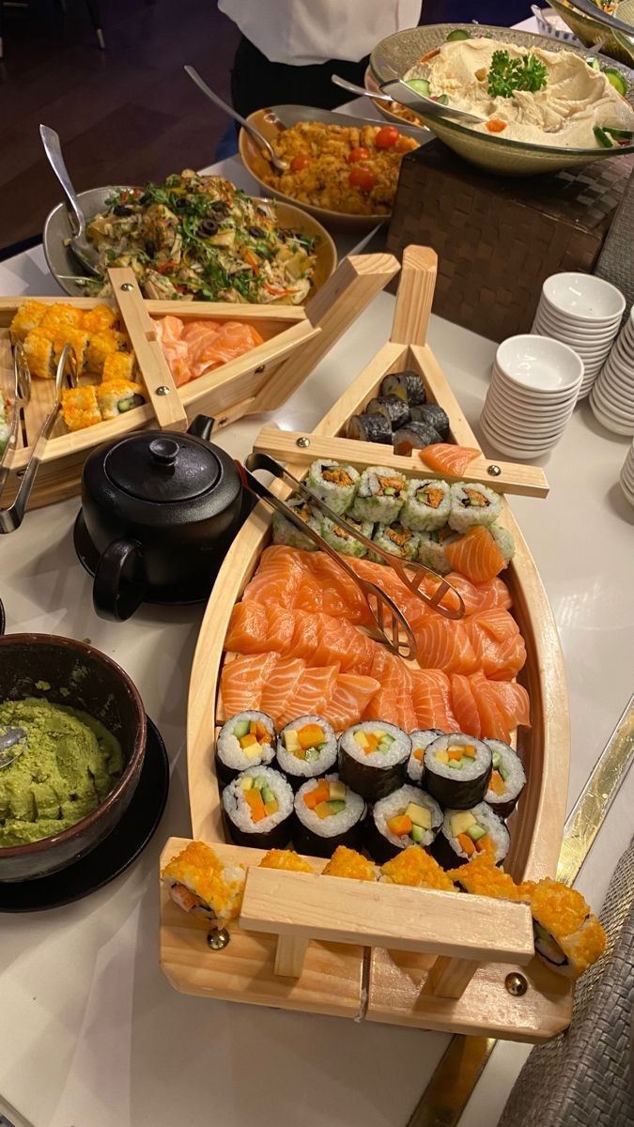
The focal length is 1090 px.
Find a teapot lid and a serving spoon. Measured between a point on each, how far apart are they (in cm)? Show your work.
Teapot lid: pixel (162, 467), depth ≈ 84.7 cm
Serving spoon: pixel (237, 118), depth ≈ 130.4 cm
Gap across the image ≈ 45.9 cm
Depth gap = 130.4 - 84.7 = 45.7 cm
Distance = √(gap across the image² + depth gap²) = √(45.9² + 45.7²) = 64.8 cm
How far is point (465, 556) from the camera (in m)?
0.900
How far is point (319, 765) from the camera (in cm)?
74.6
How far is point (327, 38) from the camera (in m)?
1.523
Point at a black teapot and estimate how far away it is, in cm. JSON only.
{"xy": [157, 517], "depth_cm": 83.7}
